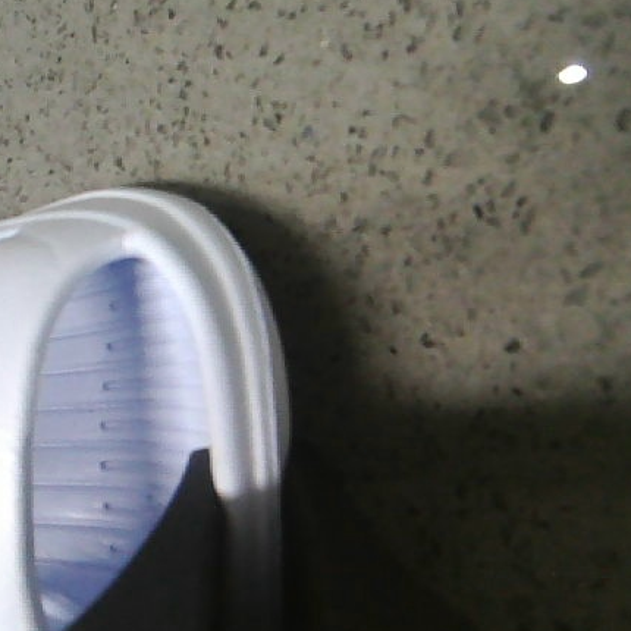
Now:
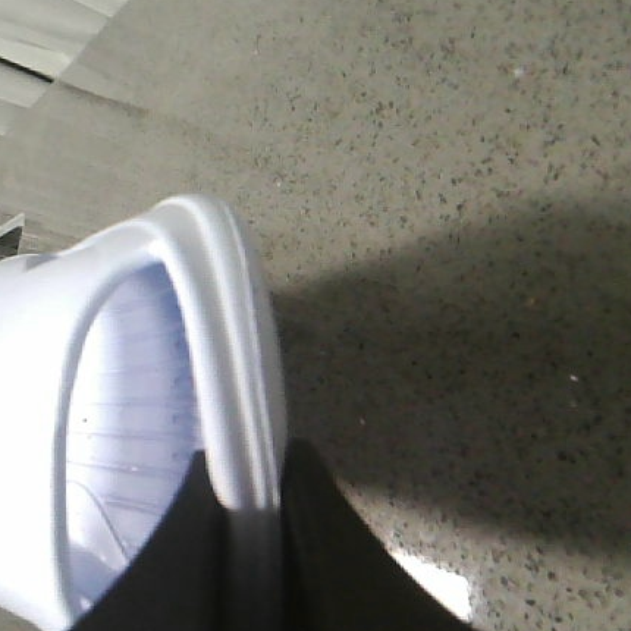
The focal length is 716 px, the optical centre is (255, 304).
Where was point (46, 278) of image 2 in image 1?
moved
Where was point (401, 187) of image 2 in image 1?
out of view
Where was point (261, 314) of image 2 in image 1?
moved
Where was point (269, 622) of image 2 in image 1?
on the gripper
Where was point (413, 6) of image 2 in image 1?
out of view
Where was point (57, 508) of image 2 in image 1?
moved
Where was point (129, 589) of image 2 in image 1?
on the gripper
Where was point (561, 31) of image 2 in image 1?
out of view
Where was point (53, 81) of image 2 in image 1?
out of view
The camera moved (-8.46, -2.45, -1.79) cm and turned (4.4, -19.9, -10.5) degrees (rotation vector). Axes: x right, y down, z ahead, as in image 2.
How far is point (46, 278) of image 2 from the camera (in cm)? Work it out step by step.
In image 1: it moved, so can't triangulate
Depth by eye ≈ 14.5 cm
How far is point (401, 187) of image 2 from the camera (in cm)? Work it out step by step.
In image 1: out of view, so can't triangulate
Depth by eye ≈ 30.8 cm
